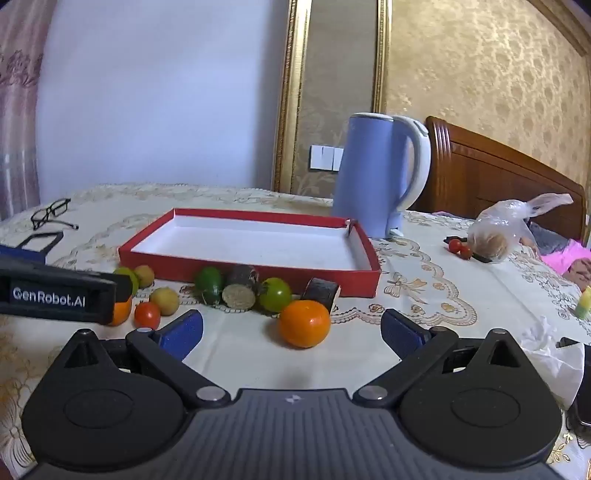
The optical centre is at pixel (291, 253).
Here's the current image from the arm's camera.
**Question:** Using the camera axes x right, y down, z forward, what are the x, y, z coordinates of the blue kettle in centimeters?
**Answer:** (14.5, -9.6, 47.6)

